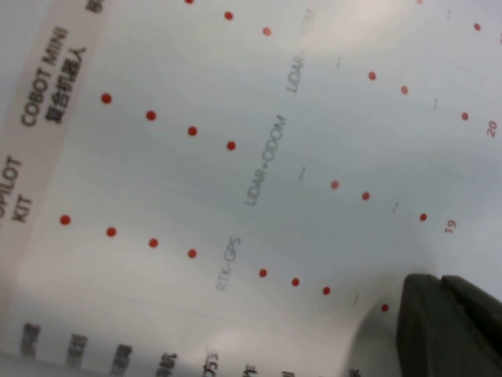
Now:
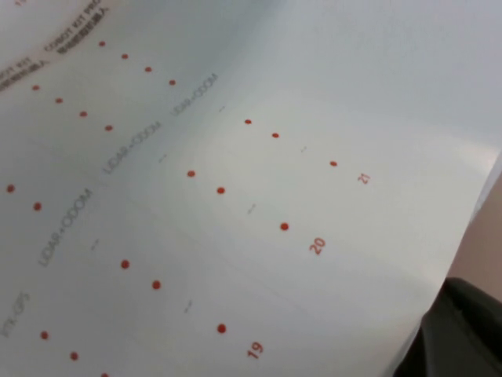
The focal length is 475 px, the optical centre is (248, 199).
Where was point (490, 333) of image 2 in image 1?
on the gripper
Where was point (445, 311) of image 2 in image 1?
on the gripper
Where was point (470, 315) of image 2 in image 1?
on the gripper
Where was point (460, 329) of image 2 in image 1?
on the gripper
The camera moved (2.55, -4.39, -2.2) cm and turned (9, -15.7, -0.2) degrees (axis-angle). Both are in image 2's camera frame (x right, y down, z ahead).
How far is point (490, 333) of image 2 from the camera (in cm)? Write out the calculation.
Match in image 1: it moves with the camera, so can't triangulate
Depth by eye ≈ 8.3 cm
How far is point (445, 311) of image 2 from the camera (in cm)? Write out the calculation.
Match in image 1: it moves with the camera, so can't triangulate
Depth by eye ≈ 8.7 cm
